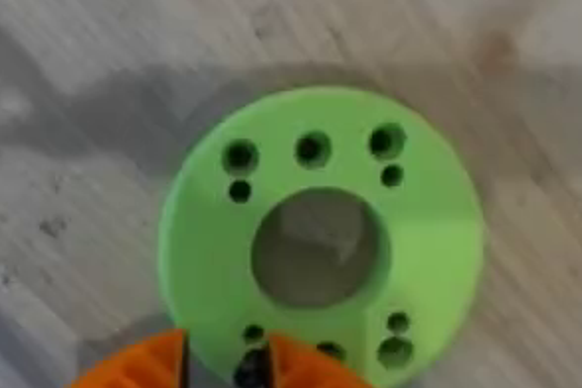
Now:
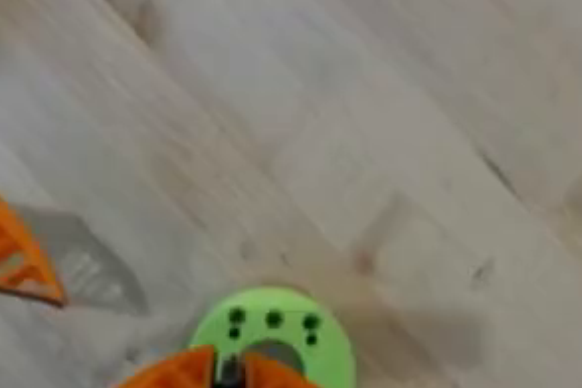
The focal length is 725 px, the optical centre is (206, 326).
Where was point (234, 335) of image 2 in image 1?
[240, 195]
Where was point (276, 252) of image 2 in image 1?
[325, 24]
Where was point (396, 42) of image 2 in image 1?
out of view
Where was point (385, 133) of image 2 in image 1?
out of view
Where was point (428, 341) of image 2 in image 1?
out of view
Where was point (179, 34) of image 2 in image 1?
out of view
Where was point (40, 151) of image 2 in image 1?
out of view
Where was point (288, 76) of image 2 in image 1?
out of view
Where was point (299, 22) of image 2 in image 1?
out of view
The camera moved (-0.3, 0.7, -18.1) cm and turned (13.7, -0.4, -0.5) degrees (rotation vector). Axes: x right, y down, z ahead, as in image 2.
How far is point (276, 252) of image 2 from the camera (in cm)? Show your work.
Match in image 1: (325, 24)
Lens distortion: small
With the camera's turn undone = (325, 24) rotated by (-13.7, 0.4, 0.5) degrees = (324, 213)
Shift in x = 324 - 276 = 48 px
Pixels from centre = 324 - 206 = 118 px
Depth = (focal length * move right - pixels from centre * move ahead) / shift = (725 * (-0.3) - 118 * (-18.1)) / 48 = (-217.5 - (-2135.8)) / 48 = 1918.3 / 48 = 40.0 cm
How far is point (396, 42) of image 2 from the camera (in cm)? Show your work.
Match in image 1: out of view, so can't triangulate
Depth ≈ 38.7 cm
